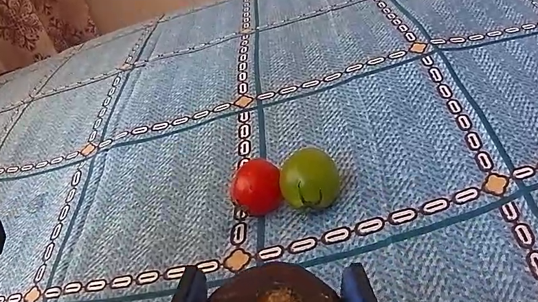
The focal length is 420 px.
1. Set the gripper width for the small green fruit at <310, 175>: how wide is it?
About 2.7 cm.
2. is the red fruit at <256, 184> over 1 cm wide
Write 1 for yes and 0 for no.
1
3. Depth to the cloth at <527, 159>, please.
About 17.9 cm.
